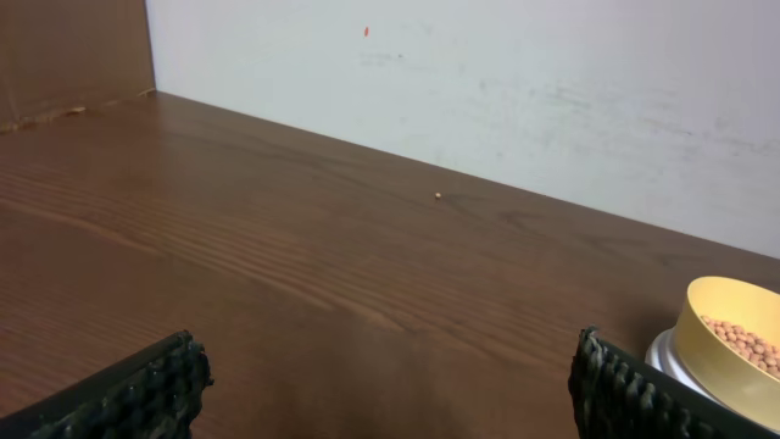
[request] In the approach direction, what's the distance between the fingertips and the pale yellow bowl seen at <724, 299> (metres)? Reply in plain English.
[reply] The gripper's remaining advance to be level with the pale yellow bowl seen at <724, 299> is 0.182 m.
[request] Please report the left/right offset of the pale yellow bowl seen at <724, 299> from the gripper. (Unit: metres) Reply in plain English.
[reply] Measured left/right from the fingertips, the pale yellow bowl seen at <724, 299> sits 0.263 m to the right.
